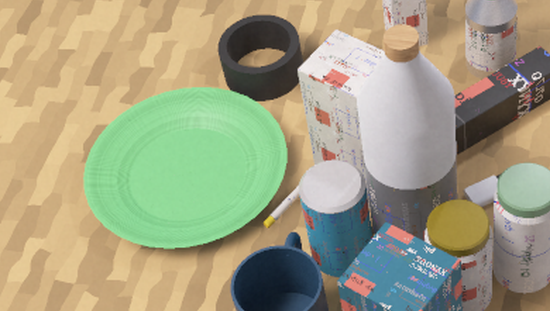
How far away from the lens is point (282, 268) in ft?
3.845

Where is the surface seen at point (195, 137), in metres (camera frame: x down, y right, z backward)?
(-0.021, -0.092, -1.361)

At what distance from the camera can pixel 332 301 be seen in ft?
3.929

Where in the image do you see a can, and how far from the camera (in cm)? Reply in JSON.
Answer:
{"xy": [336, 214], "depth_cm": 112.4}

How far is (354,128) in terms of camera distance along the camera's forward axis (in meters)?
1.168

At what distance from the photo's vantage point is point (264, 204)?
4.142 feet

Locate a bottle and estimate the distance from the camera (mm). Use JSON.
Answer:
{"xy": [490, 27], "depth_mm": 1293}

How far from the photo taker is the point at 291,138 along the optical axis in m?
1.345

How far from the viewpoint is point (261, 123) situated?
134.3 cm

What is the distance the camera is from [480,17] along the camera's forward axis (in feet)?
4.243

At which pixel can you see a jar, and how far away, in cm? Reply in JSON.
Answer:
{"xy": [467, 244], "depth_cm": 106.8}

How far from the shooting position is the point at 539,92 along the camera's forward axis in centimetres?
130.4

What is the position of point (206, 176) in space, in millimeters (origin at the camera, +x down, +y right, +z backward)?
(24, -77, -1321)
